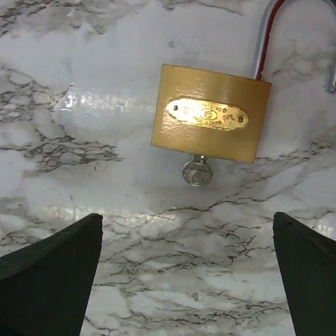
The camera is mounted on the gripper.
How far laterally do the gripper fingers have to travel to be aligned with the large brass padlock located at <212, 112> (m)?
right: 0.015 m
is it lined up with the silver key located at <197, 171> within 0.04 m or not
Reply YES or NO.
YES
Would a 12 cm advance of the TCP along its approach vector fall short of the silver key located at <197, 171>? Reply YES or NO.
NO
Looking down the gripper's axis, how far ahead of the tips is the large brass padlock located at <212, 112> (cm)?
6.6 cm
